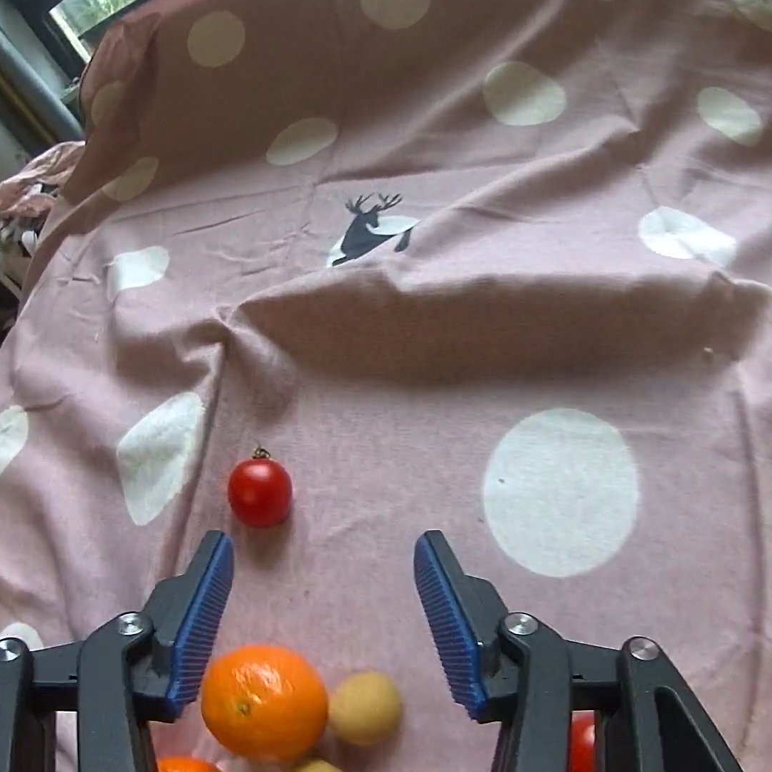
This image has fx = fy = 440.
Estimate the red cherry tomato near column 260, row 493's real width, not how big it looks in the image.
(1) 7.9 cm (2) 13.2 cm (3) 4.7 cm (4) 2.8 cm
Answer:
4
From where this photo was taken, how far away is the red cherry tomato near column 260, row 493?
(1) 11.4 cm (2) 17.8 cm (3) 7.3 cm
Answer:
2
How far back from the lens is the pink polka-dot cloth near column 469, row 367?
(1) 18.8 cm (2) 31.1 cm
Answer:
1
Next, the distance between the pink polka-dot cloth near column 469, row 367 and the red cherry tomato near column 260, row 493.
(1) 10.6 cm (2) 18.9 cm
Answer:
1
